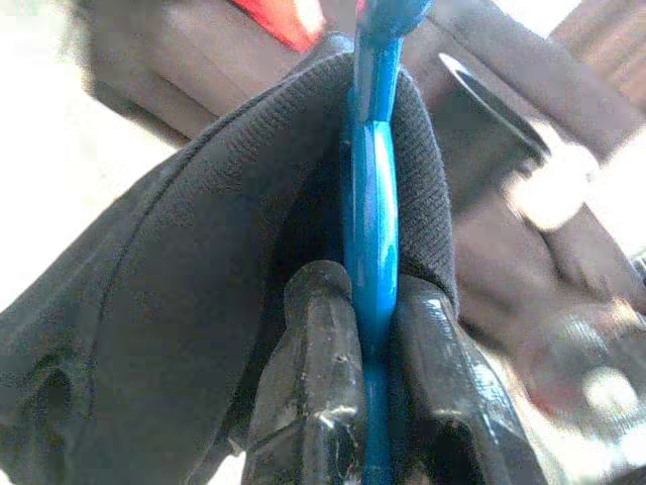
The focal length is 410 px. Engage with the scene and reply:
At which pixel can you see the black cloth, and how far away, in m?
(201, 282), 0.104 m

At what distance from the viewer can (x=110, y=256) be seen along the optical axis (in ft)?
0.343

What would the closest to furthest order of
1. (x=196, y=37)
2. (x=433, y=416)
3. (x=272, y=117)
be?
(x=433, y=416) < (x=272, y=117) < (x=196, y=37)

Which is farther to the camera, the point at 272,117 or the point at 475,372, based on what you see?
the point at 272,117

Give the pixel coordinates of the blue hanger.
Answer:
[370,202]

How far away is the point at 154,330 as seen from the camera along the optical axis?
0.110m

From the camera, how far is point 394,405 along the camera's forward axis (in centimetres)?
6.6

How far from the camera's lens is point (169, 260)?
101 mm

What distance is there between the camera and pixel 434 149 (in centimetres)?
8.7

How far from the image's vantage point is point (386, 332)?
0.240ft

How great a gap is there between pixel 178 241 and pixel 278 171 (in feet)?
0.102

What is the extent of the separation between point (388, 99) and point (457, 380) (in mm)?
48

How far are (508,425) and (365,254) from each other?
0.034 meters

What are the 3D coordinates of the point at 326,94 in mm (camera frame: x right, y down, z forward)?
(0, -32, 87)

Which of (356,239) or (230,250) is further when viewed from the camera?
(230,250)

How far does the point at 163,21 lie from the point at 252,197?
987mm

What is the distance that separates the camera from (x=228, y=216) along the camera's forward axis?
9.7cm

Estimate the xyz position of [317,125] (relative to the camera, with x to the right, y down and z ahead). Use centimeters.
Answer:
(-0.2, -2.6, 8.9)

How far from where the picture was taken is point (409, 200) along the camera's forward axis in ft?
0.279
